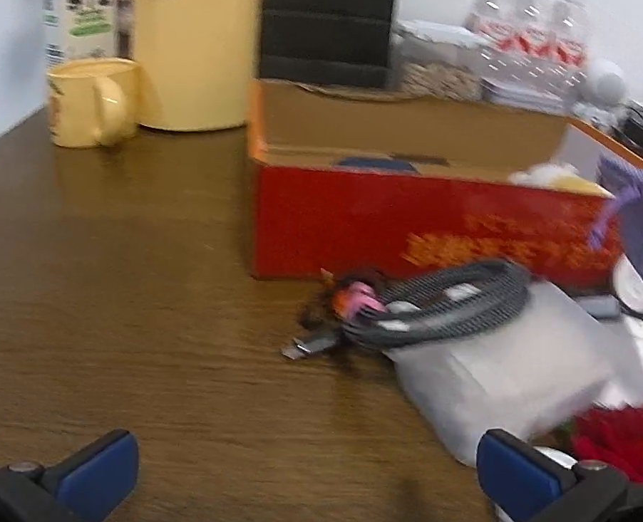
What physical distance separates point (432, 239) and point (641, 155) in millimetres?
623

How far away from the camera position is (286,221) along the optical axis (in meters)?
0.287

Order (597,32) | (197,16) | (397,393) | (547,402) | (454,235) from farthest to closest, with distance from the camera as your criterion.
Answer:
(597,32) → (197,16) → (454,235) → (397,393) → (547,402)

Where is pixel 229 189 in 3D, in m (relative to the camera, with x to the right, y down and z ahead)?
(-0.073, -0.057, 0.415)

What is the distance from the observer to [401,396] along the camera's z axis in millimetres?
235

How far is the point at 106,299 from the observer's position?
0.277 m

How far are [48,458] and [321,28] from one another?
0.584 meters

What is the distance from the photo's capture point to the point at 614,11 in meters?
0.705

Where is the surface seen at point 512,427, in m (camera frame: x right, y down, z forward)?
(0.072, 0.062, 0.185)

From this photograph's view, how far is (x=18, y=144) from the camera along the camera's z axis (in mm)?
496

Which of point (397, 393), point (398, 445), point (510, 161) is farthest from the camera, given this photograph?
point (510, 161)

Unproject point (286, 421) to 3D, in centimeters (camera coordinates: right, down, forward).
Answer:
(-1.4, 6.7, 21.6)

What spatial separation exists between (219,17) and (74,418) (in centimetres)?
42.3

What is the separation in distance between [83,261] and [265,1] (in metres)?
0.447

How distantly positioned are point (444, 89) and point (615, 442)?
0.550 m

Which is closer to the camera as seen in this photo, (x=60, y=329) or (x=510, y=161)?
(x=60, y=329)

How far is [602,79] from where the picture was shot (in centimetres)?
70.5

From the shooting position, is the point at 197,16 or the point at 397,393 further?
the point at 197,16

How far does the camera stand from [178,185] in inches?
16.31

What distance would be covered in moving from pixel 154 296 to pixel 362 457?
0.149 meters

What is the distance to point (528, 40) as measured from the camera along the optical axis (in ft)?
2.261

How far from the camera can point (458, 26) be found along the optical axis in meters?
0.727

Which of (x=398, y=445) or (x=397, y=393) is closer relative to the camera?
(x=398, y=445)
